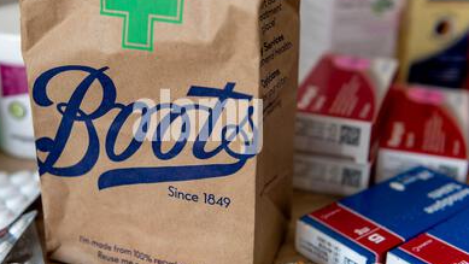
From the image, the width of the red and white cardboard box at (344, 106) is estimated at 2.2 inches.
In this image, the depth of the white plastic tub is roughly 22.2 inches.
The z-distance from the camera to the red and white cardboard box at (344, 106) is 21.6 inches.
